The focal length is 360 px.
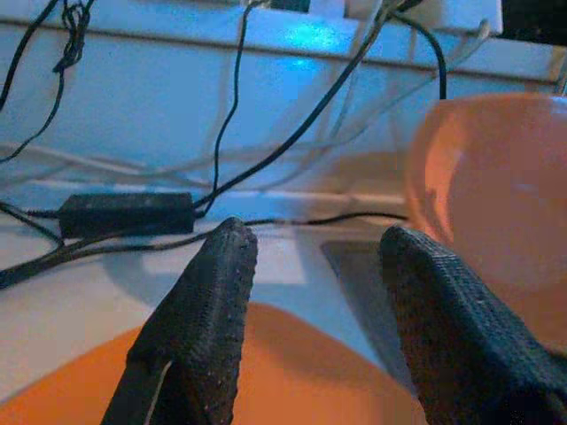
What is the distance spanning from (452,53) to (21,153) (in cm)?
47.9

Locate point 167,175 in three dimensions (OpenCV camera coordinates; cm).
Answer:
(-13.6, -5.0, 41.7)

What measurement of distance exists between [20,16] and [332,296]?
385 millimetres

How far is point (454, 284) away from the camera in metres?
0.069

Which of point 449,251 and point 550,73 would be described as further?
point 550,73

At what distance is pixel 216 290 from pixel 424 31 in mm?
401

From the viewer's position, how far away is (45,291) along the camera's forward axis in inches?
11.32

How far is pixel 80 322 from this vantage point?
259 mm

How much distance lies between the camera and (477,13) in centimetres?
36.0

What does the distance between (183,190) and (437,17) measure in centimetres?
33.5

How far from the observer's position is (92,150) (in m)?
0.407

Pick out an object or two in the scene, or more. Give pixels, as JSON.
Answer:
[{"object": "orange bowl", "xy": [496, 194]}, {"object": "orange plate", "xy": [293, 372]}]

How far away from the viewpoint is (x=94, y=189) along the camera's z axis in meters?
0.403

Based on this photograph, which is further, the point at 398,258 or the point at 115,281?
the point at 115,281

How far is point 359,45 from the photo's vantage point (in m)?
0.380

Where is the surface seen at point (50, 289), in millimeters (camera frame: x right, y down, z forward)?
(-191, 57, 291)

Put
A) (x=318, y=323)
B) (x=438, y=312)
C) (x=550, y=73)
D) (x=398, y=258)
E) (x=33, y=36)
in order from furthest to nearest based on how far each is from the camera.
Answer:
(x=550, y=73) → (x=33, y=36) → (x=318, y=323) → (x=398, y=258) → (x=438, y=312)

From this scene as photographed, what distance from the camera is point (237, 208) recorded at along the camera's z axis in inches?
17.38
